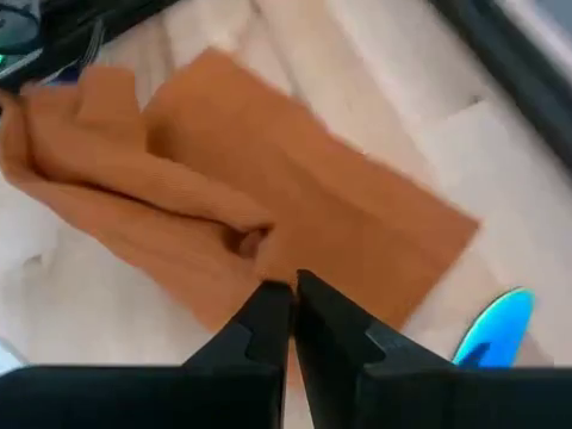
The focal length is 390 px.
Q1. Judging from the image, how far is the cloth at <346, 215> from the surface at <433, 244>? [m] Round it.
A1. Approximately 0.05 m.

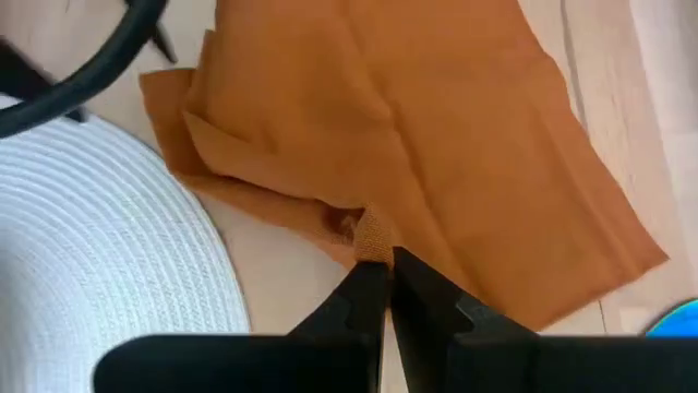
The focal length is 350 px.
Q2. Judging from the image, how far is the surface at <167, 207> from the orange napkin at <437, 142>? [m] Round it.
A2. Approximately 0.16 m.

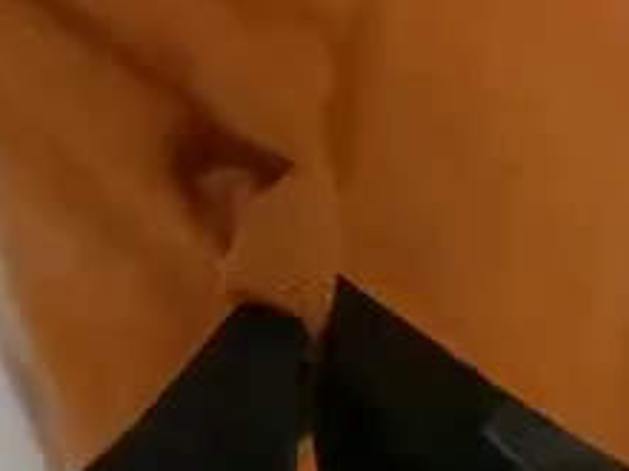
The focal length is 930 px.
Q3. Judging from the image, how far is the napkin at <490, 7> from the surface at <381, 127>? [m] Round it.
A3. Approximately 0.04 m.

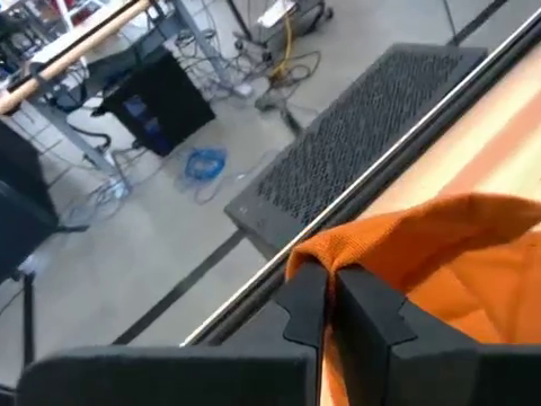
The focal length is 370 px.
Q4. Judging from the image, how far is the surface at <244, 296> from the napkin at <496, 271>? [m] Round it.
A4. Approximately 0.25 m.

